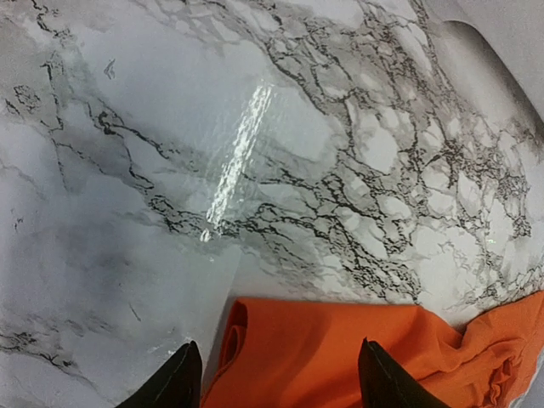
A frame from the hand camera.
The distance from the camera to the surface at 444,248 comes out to 16 centimetres.
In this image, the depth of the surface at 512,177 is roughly 19 centimetres.
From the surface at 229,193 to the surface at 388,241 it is 8 centimetres.
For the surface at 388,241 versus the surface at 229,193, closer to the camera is the surface at 229,193.
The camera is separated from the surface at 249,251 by 11 centimetres.
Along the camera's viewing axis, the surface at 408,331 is 14 centimetres out.
